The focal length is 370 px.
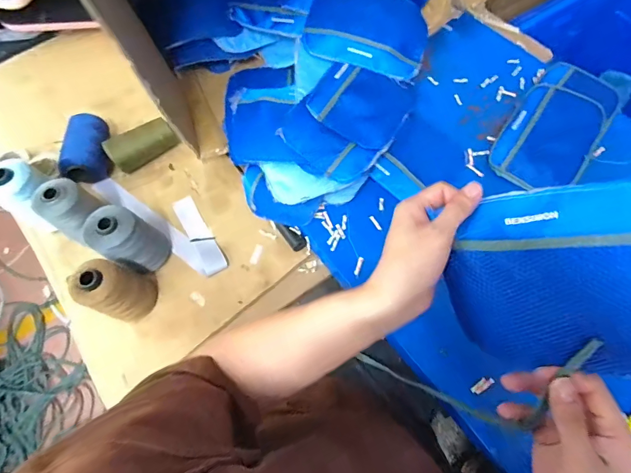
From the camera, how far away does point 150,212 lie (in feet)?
2.069

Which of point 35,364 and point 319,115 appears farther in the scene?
point 35,364

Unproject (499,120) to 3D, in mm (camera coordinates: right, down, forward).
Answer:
(319, -202, 600)

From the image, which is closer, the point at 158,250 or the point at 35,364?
the point at 158,250

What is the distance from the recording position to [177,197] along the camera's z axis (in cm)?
64.1

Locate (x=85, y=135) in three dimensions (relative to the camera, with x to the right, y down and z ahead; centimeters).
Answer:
(-37.2, -16.8, 62.2)

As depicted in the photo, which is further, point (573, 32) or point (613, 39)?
point (573, 32)

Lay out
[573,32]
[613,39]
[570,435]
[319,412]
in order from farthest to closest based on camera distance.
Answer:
1. [573,32]
2. [613,39]
3. [319,412]
4. [570,435]

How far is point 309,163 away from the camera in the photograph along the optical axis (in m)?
0.548

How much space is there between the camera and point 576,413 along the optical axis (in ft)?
0.887

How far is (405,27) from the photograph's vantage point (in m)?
0.603

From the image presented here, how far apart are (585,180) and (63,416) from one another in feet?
5.049

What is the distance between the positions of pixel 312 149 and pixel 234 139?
0.431 ft

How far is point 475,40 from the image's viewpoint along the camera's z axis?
680mm

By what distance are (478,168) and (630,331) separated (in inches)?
14.82

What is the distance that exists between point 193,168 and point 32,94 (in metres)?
0.380

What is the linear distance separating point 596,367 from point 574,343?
24 mm

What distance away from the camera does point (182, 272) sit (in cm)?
57.7

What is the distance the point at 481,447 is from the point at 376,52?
0.582 meters

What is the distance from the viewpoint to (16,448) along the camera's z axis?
3.914 feet

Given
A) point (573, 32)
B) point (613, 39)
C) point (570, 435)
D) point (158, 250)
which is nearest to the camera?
point (570, 435)

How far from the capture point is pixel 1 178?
53.2cm

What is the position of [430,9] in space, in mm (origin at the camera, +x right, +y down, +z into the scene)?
(202, -399, 611)
